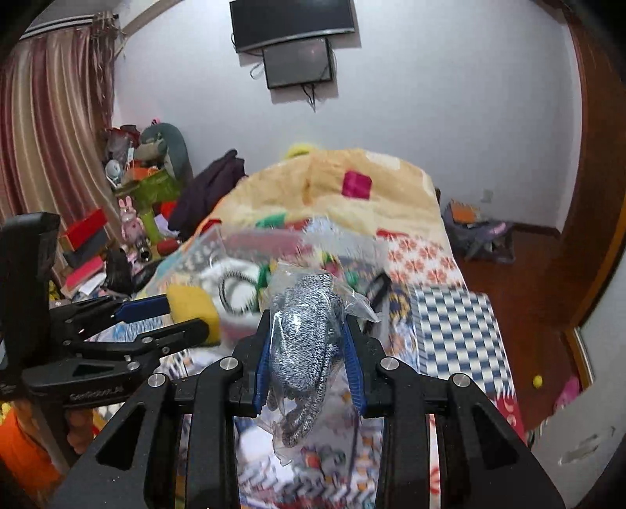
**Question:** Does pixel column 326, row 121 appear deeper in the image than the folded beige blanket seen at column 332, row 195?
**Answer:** yes

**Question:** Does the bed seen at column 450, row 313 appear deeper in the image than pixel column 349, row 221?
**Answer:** no

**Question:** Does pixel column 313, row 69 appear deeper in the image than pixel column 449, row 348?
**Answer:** yes

